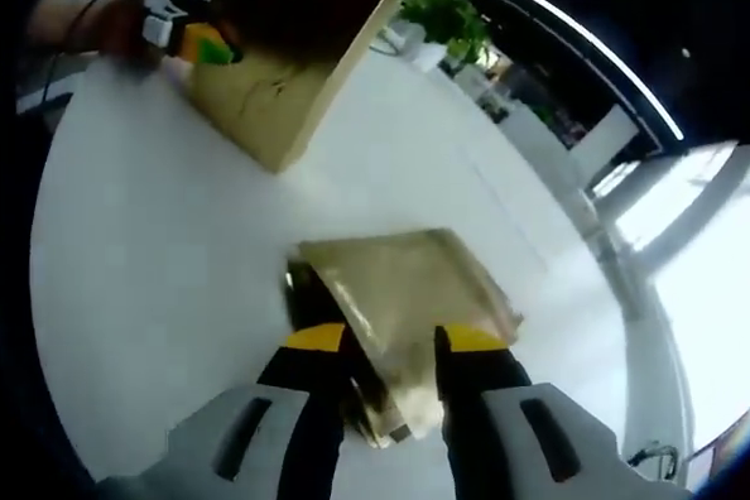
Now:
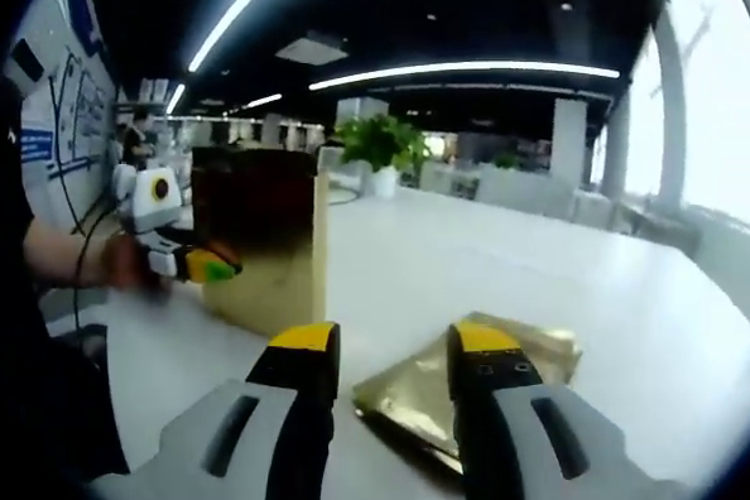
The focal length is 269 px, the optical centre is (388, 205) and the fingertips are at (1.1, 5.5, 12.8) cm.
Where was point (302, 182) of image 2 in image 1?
out of view
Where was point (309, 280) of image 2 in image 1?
[308, 105]
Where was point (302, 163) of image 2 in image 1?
out of view
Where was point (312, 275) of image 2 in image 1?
[313, 102]
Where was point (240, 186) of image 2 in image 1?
out of view
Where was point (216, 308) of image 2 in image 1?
[195, 96]
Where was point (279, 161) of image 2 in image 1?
out of view
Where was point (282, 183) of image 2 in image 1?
out of view
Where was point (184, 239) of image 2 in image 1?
[194, 9]
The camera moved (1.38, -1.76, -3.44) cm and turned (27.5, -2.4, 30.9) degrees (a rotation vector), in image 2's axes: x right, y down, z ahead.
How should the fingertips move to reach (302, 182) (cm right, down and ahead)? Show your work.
Same point in image 1: out of view, so can't triangulate
Estimated depth ≈ 18.1 cm
Right of the camera ≈ -6.1 cm
Down from the camera ≈ -1.6 cm
Offset = (right, down, depth) − fingertips = (-6.1, -1.6, 18.1) − (1.1, 5.5, 12.8) = (-7.2, -7.1, 5.3) cm
Is that point where the fingertips would close? no
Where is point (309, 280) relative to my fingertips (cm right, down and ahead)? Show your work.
Same point in image 1: (308, 105)
Lens distortion: too large to triangulate
Estimated depth ≈ 19.6 cm
Right of the camera ≈ -6.1 cm
Down from the camera ≈ 5.9 cm
Offset = (right, down, depth) − fingertips = (-6.1, 5.9, 19.6) − (1.1, 5.5, 12.8) = (-7.2, 0.4, 6.8) cm
Is that point where the fingertips would close? no
